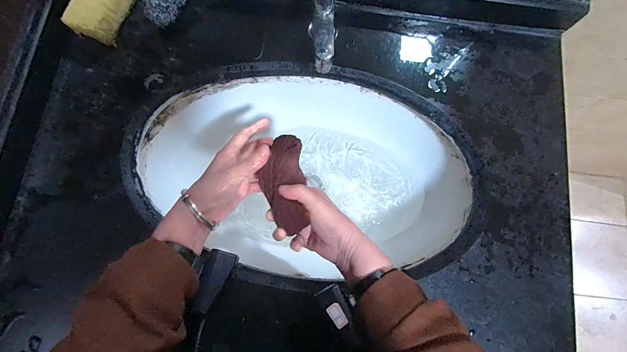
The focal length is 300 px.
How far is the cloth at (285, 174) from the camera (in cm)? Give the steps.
Endpoints: (280, 135), (292, 236)
Real size ≈ 13.0 cm
Apparent size = √((292 - 280)² + (236 - 135)²) = 102 px
Depth = focal length × real size / apparent size = 300 × 13.0 / 102 = 38.2 cm
